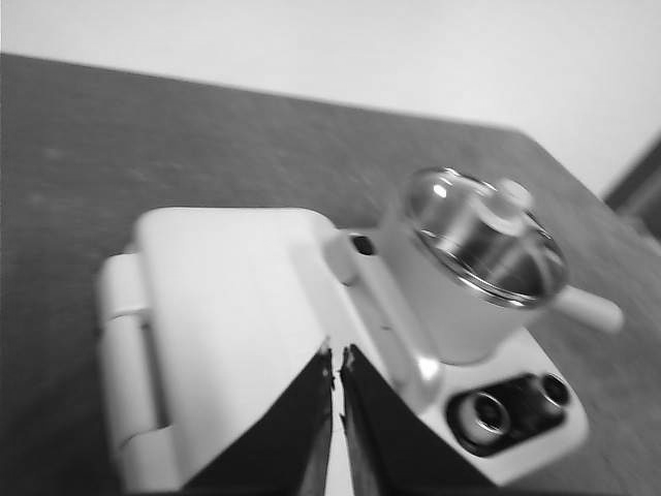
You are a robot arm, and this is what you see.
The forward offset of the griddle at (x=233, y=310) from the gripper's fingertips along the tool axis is 6.7 in.
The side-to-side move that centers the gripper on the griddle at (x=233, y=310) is 2.8 in to the left.
